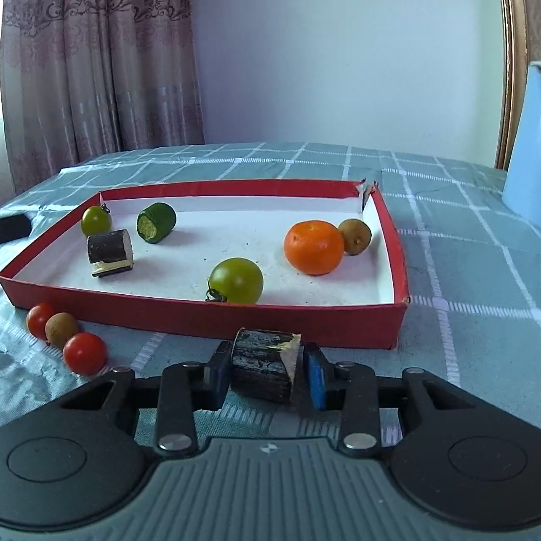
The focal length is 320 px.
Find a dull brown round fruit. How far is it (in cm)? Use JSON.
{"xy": [354, 230], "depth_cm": 24.1}
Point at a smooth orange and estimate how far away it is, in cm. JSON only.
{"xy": [312, 245], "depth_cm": 21.9}
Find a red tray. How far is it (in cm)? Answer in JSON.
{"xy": [45, 268], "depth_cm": 25.8}
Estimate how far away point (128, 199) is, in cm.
34.5
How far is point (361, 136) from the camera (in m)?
1.02
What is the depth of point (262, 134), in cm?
121.3
